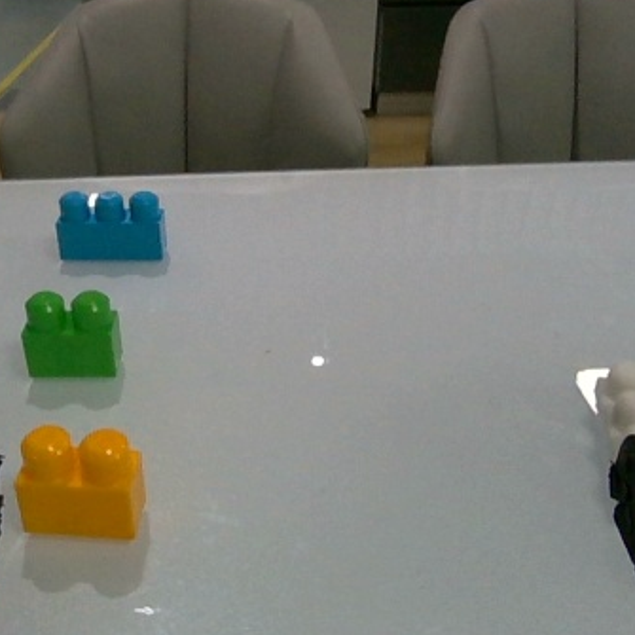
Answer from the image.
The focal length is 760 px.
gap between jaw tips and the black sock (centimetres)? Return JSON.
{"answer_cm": null}
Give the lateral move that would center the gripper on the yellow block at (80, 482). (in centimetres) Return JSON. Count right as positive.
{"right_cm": -8.2}
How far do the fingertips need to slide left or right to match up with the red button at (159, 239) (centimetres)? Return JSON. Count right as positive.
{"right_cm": null}
